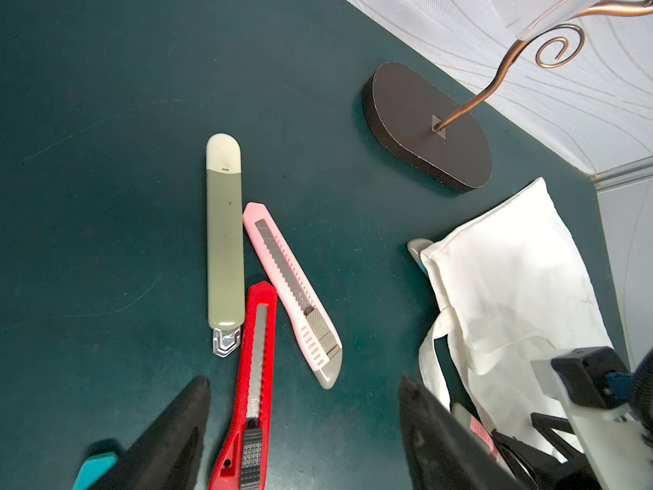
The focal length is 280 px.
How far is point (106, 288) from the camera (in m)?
0.18
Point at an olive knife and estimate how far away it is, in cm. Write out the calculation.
Pixel: (225, 246)
Edge pixels: (224, 133), (226, 355)
Span in the image = sqrt((226 - 224)**2 + (355 - 133)**2) = 222 px
Actual span ~ 16.5 cm
Distance = focal length * actual span / span in the image = 280 * 16.5 / 222 = 20.8 cm
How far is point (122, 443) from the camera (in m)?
0.17
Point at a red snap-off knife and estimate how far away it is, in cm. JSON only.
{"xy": [256, 371], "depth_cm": 20.6}
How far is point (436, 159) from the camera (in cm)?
33.2
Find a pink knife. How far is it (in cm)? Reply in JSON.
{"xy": [290, 281], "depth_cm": 23.4}
